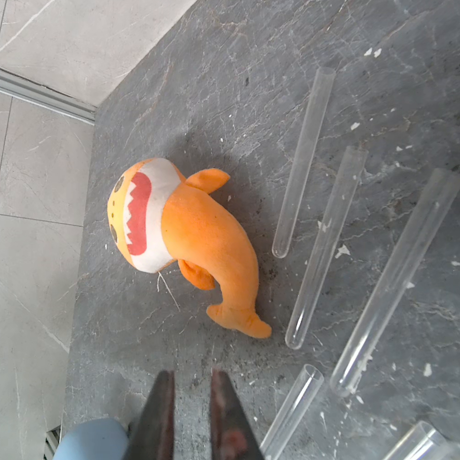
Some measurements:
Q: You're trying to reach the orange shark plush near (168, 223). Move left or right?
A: left
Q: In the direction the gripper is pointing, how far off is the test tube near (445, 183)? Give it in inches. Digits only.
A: 4.2
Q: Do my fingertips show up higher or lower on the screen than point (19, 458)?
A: higher
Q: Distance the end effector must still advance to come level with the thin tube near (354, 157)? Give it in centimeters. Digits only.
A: 15.9
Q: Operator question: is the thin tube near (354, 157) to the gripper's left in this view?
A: no
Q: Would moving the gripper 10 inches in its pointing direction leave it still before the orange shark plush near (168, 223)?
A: no
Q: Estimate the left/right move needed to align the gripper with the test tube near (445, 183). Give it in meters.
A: right: 0.145
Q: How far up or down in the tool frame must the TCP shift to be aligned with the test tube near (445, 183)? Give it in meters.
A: up: 0.021
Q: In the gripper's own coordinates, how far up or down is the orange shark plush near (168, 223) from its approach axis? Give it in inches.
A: down: 2.1
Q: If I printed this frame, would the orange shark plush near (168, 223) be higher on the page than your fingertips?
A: yes
